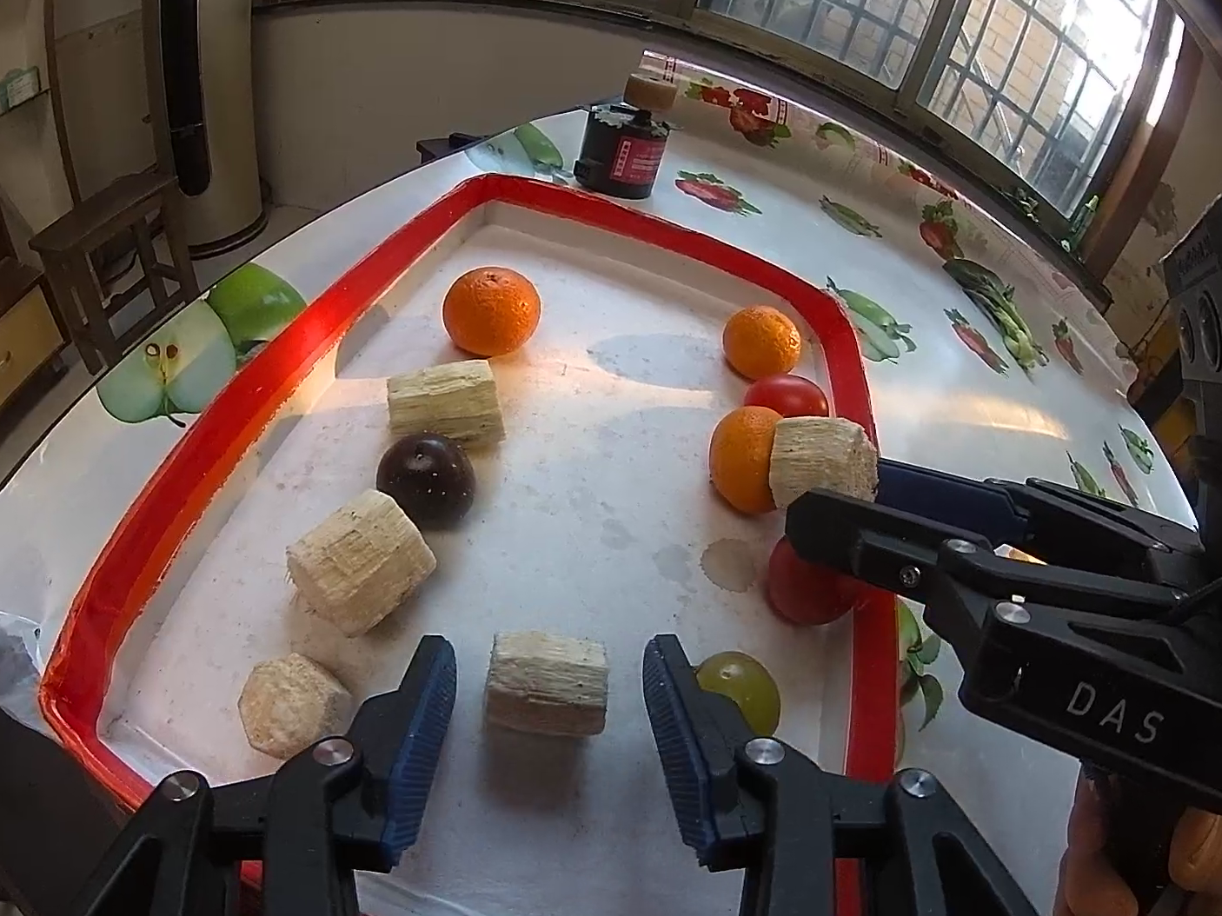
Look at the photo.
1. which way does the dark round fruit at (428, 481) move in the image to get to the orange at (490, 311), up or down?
Up
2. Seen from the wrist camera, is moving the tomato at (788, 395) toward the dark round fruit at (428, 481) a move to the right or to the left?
Left
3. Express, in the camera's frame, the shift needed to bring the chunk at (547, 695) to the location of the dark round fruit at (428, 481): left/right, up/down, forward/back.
Left 1.2 inches, up 1.9 inches, forward 1.1 inches
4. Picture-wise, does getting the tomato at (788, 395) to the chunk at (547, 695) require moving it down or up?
Down
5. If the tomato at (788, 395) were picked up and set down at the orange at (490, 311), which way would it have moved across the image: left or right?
Left
